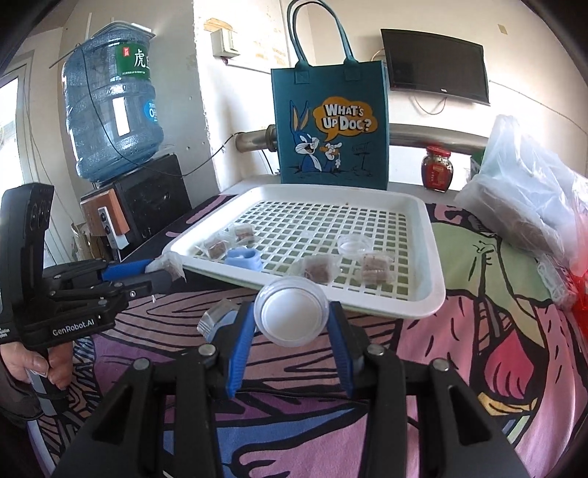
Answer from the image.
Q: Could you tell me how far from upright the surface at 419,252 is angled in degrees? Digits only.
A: 21
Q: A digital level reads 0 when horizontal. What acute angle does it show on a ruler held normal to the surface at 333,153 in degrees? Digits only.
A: 8
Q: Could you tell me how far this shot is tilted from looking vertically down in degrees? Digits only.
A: 59
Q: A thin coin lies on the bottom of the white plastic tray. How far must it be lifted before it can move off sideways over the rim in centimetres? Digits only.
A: 2.8
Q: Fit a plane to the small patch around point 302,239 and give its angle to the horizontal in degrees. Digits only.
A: 1
